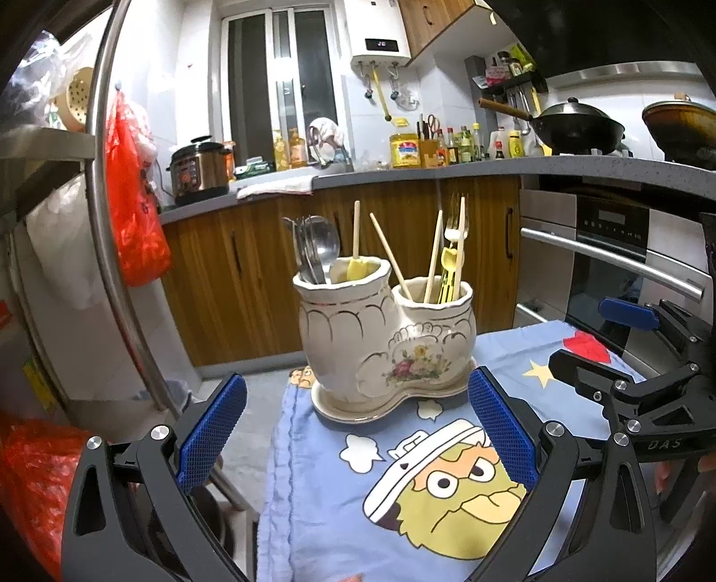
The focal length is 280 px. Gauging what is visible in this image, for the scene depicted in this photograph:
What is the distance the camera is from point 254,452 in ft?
2.541

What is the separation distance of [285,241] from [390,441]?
901 millimetres

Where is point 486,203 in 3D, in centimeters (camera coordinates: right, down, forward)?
(40.6, -29.5, 77.7)

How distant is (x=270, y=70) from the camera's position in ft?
4.202

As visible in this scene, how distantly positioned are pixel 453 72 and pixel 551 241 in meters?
1.335

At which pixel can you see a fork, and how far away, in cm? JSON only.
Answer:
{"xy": [453, 234], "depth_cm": 29.6}

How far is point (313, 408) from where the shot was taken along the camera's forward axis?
0.921 feet

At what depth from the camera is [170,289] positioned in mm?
961

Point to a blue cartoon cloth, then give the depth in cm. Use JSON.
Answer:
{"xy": [402, 483], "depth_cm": 19.0}

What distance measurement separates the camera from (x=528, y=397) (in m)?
0.252

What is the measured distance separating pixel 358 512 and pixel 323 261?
220 mm

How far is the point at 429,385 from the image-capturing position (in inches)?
10.40

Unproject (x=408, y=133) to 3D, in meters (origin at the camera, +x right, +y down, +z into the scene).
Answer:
(0.282, -0.925, 1.356)

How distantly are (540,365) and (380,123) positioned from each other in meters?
1.567

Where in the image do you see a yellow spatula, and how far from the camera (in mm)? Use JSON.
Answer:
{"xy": [358, 269], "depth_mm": 251}

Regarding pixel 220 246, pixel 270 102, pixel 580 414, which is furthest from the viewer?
pixel 270 102

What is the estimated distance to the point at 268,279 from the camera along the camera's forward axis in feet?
3.425

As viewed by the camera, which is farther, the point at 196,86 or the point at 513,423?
the point at 196,86

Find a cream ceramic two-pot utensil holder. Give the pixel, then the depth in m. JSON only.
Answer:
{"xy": [384, 340], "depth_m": 0.224}

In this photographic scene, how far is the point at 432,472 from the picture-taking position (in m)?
0.197

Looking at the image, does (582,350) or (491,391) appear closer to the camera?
(491,391)
